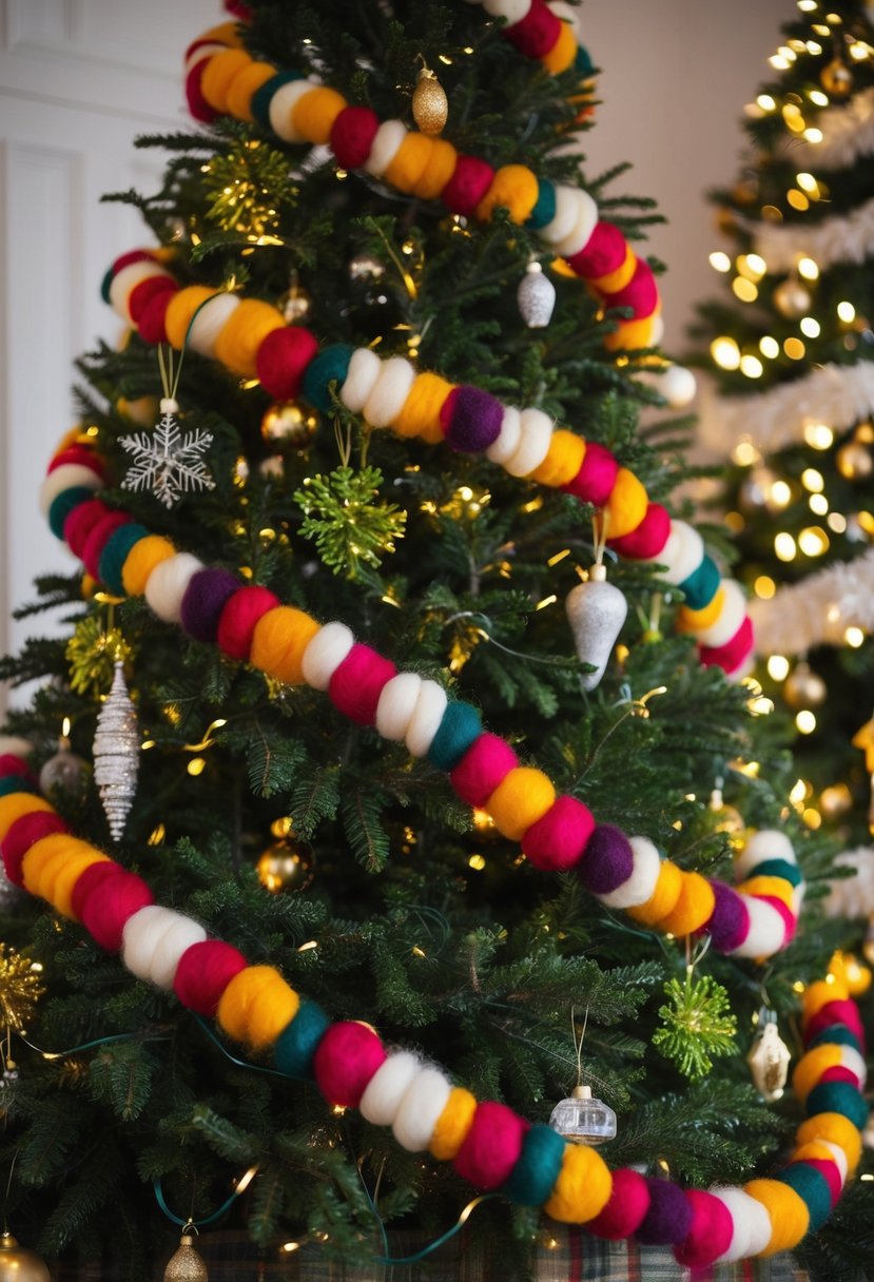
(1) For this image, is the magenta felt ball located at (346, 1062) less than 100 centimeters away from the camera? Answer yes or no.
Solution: yes
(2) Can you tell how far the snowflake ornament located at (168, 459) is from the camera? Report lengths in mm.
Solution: 884 millimeters
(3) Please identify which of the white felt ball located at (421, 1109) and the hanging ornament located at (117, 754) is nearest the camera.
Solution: the white felt ball
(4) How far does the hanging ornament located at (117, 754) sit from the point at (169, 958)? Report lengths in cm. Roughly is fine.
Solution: 11 centimeters
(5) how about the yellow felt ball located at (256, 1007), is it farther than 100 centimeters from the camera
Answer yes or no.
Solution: no
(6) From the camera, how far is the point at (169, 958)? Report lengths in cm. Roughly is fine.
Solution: 80 centimeters
